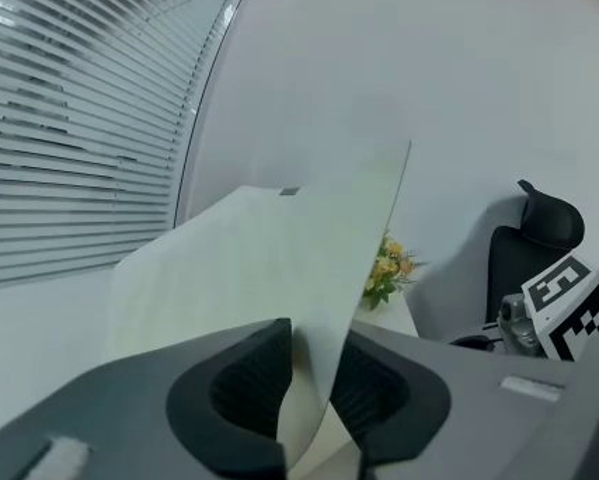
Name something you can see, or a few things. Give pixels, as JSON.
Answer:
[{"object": "lid", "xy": [267, 265]}]

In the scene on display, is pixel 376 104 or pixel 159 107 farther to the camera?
pixel 376 104

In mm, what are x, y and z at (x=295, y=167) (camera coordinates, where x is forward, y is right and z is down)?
(685, -15, -244)

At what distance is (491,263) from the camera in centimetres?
37.6

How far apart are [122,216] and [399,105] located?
816 mm

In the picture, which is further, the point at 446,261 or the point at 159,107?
the point at 446,261

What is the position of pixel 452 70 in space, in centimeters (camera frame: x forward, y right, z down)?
(46.9, 50.8, -54.7)

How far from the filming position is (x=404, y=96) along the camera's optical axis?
0.537 metres

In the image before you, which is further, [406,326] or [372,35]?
[372,35]

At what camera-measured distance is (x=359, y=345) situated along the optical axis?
80mm

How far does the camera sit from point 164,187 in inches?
18.47

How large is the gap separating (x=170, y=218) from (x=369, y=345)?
563 millimetres

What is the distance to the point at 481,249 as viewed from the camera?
531 mm

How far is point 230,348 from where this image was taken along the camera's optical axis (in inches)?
3.09

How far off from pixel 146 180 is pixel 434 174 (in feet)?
2.550

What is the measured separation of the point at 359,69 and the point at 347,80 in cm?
6.2

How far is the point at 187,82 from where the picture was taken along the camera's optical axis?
0.414 m

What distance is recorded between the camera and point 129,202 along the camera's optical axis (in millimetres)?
393
